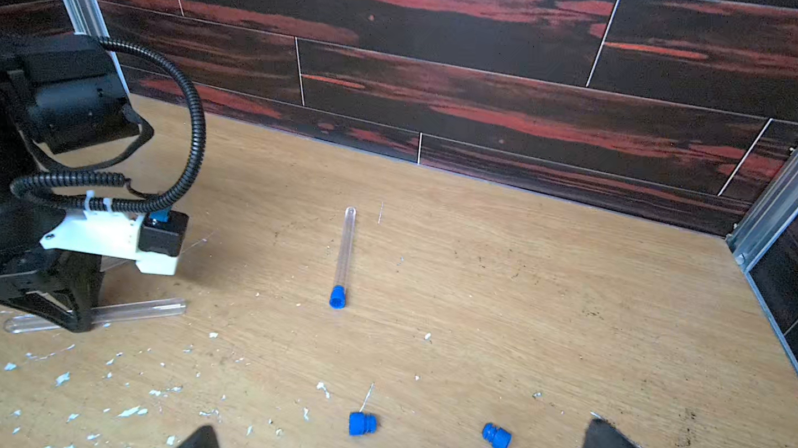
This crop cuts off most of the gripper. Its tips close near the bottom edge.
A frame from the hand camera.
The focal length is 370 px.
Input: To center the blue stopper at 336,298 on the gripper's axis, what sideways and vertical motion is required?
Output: 6.1 centimeters to the left, then 14.0 centimeters down
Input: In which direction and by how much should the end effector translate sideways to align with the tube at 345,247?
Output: 6.3 centimeters to the left
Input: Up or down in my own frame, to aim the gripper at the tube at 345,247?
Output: down
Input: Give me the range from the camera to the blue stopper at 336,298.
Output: 38.0 centimeters
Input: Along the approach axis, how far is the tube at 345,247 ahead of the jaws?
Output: 33.8 centimeters
